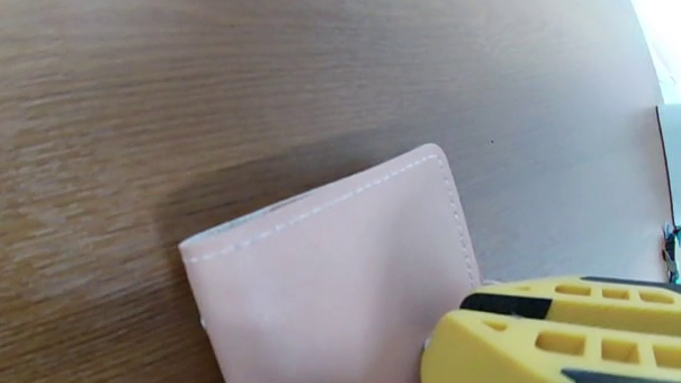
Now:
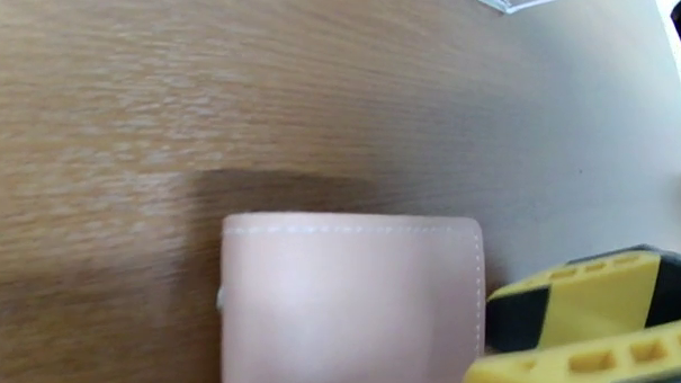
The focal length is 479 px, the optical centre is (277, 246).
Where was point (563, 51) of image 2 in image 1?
out of view
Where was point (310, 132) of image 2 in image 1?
out of view
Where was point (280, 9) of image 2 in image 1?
out of view
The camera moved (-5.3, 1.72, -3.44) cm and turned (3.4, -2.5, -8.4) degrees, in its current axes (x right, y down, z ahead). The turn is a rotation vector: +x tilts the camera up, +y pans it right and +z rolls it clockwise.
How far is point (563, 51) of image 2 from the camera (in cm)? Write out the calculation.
Match in image 1: out of view, so can't triangulate
Depth ≈ 18.0 cm
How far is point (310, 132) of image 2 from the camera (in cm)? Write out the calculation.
Match in image 1: out of view, so can't triangulate
Depth ≈ 10.9 cm
